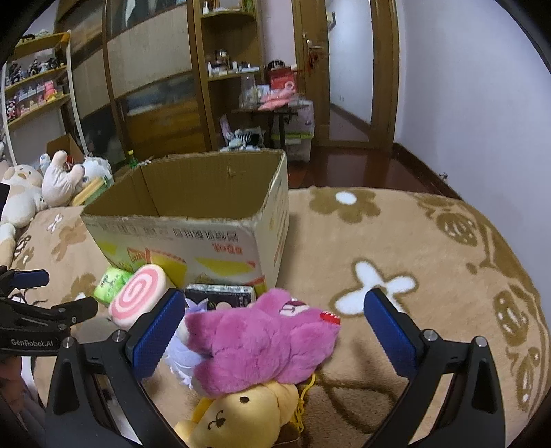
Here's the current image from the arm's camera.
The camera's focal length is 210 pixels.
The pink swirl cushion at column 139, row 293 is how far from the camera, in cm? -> Approx. 16.7cm.
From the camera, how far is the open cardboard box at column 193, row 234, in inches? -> Approx. 6.1in.
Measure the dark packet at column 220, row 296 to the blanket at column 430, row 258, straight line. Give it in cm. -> Approx. 25.4cm.
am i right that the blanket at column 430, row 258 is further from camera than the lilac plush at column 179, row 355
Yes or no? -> Yes.
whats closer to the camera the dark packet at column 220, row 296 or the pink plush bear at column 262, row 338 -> The pink plush bear.
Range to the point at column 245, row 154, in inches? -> Approx. 10.1in.
